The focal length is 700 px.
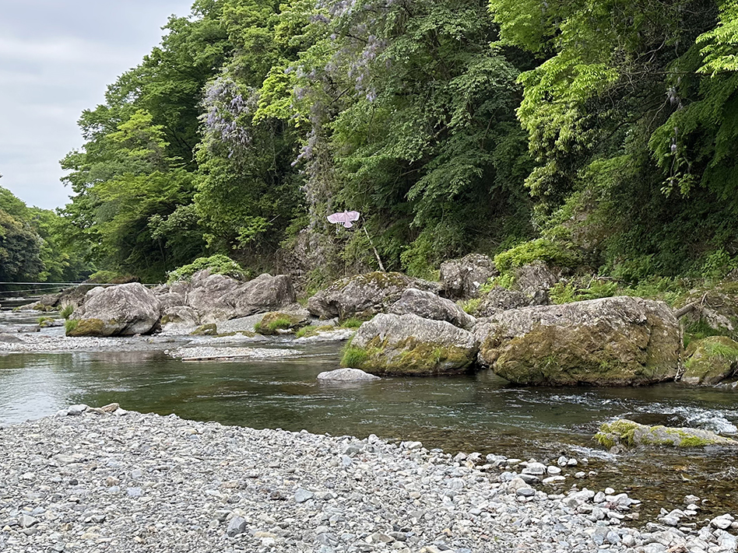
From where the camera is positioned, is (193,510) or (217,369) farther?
(217,369)

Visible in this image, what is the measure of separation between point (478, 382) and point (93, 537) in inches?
309

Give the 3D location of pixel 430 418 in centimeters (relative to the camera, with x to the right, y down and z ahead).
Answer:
(86, 187, 953)

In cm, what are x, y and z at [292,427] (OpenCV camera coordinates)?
(-94, 194, 955)

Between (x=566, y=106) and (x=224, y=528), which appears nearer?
(x=224, y=528)

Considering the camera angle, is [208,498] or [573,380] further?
[573,380]

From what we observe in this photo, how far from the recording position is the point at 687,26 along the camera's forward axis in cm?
1418

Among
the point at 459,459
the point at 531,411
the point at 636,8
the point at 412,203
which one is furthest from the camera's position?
the point at 412,203

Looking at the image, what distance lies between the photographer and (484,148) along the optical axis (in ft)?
79.3

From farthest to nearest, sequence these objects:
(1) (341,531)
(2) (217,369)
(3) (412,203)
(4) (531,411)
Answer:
(3) (412,203) > (2) (217,369) > (4) (531,411) > (1) (341,531)

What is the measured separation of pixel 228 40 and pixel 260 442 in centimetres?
3953

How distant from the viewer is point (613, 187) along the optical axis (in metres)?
18.2

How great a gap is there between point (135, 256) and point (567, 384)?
41870 millimetres

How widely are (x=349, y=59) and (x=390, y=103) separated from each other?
310 centimetres

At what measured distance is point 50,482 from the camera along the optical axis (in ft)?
22.0

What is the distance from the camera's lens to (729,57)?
34.9 feet

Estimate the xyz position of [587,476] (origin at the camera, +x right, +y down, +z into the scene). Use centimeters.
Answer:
(206, 186, 648)

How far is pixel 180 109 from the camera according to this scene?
155 feet

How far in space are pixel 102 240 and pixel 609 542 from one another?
48.2 meters

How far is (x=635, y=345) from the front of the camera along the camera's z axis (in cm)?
1101

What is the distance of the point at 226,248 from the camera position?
4173 cm

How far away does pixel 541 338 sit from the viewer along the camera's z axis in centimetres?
1144

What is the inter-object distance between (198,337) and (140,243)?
2542 centimetres
